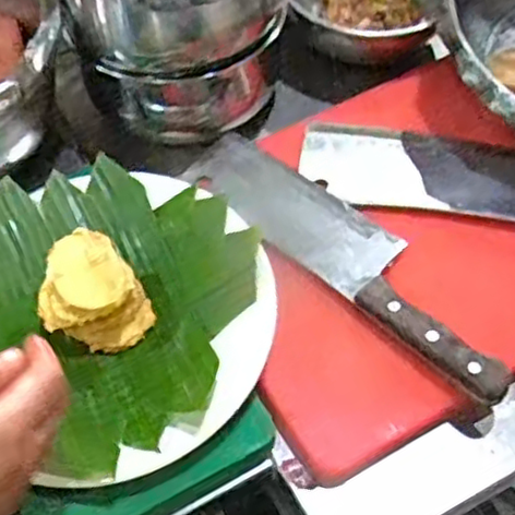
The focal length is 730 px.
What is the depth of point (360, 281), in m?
0.57
